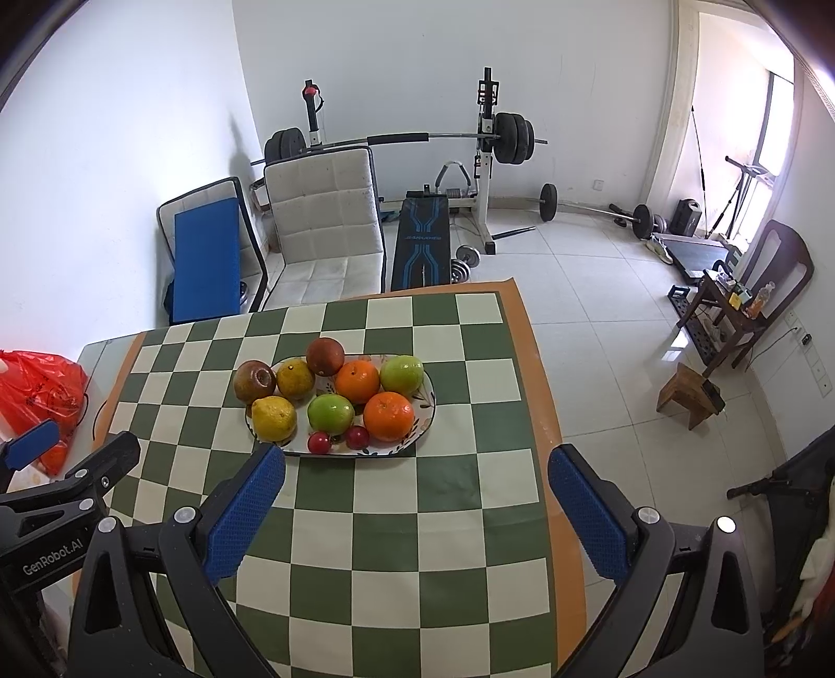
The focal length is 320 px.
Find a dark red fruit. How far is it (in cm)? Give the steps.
Pixel: (325, 356)
Edge pixels: (313, 373), (336, 340)
Apparent size = √((336 - 313)² + (373 - 340)²) = 40 px
Real size ≈ 5.5 cm
Depth = focal length · real size / apparent size = 320 · 5.5 / 40 = 44.0 cm
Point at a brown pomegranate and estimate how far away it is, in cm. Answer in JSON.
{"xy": [254, 382], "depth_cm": 39.4}
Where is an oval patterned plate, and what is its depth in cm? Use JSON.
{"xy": [426, 412], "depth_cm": 41.4}
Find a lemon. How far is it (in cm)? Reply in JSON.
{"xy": [273, 418], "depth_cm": 37.5}
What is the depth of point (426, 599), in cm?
28.9
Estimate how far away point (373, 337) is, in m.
0.526
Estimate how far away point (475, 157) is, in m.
1.674
